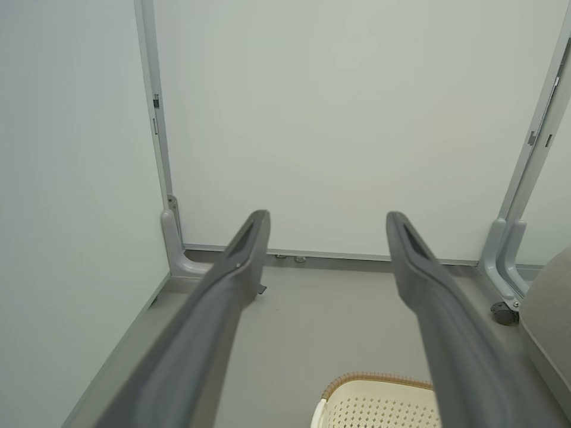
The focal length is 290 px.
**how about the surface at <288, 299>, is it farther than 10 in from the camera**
Yep

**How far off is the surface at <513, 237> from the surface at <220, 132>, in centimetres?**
It comes to 89.8 cm.

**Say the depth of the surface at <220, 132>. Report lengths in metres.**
About 0.758 m.

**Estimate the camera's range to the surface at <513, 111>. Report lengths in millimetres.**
About 672 mm.

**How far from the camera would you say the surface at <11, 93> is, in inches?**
Depth: 13.8 in.

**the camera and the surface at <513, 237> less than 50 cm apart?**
Nope

